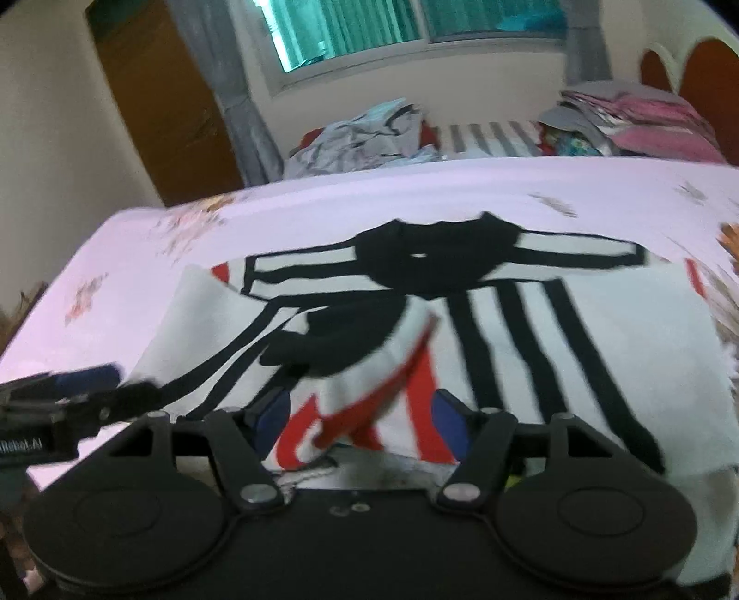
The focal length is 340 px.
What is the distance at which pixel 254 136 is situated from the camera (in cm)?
160.0

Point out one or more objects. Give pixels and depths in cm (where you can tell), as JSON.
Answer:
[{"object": "sweater", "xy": [531, 351], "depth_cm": 19.2}, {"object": "black cuff", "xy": [332, 337]}, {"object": "brown door", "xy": [157, 110], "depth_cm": 155.7}, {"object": "bed", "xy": [324, 194], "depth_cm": 45.5}]

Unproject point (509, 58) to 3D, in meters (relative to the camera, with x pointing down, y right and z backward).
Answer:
(-1.237, 0.704, -1.190)

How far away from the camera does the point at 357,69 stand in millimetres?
1395

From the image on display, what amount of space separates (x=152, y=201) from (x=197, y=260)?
2.230m

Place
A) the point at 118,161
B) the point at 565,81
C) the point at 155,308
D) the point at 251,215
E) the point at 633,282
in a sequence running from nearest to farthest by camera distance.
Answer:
the point at 633,282
the point at 155,308
the point at 251,215
the point at 565,81
the point at 118,161

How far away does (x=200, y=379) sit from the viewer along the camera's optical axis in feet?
0.833

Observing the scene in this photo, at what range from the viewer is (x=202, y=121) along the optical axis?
1607 millimetres

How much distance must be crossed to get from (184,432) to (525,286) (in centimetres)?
23.6

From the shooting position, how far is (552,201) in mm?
318

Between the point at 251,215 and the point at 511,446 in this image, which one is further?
the point at 251,215

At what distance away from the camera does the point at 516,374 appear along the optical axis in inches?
7.25

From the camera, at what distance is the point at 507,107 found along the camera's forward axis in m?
1.355

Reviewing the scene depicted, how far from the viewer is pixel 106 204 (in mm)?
1698

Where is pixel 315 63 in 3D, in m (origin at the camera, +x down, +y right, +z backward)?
(-1.305, -0.246, -1.416)

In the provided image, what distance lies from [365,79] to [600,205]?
156.1cm

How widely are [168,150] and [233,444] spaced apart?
7.735ft

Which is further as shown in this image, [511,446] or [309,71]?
[309,71]
